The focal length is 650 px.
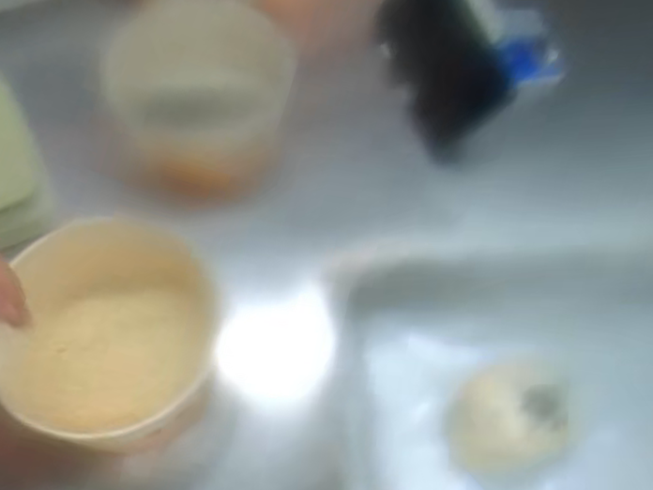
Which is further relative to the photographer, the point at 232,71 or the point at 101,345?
the point at 232,71

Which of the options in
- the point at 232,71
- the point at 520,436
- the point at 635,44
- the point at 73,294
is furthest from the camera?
the point at 635,44

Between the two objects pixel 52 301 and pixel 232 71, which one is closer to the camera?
pixel 52 301

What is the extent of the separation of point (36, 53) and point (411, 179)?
339 millimetres

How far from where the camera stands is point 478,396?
38.0 cm

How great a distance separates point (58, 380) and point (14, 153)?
0.704 ft

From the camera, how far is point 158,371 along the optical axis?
0.395m

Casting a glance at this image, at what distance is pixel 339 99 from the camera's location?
525 millimetres

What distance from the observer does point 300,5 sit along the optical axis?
71.0cm

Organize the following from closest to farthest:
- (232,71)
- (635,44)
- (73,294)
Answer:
1. (73,294)
2. (232,71)
3. (635,44)

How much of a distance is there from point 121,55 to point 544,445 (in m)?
0.433

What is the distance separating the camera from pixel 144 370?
15.57 inches

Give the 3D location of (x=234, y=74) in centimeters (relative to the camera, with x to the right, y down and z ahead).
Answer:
(-7.6, -14.0, 53.1)

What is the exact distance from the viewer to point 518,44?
0.525m

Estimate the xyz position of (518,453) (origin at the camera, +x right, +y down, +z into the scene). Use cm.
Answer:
(10.7, 11.6, 37.0)

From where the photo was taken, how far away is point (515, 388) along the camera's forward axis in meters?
0.373

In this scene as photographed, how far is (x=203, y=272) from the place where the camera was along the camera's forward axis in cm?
40.3

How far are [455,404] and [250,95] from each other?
29.2 centimetres

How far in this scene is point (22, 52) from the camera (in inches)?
22.01

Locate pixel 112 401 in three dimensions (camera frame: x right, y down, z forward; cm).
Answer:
(-12.7, 9.3, 39.0)

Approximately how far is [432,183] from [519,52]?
126 millimetres

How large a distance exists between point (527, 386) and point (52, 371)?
0.912 ft
